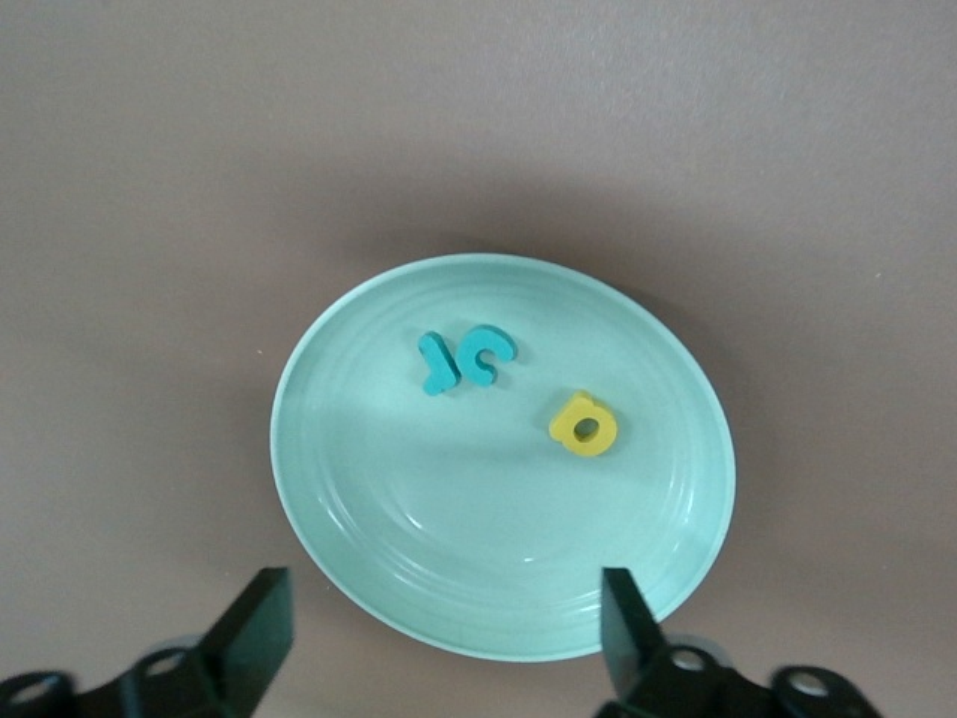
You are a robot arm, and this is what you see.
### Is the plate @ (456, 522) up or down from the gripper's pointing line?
down

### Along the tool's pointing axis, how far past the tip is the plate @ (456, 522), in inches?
4.6

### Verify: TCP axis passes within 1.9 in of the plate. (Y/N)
Y.

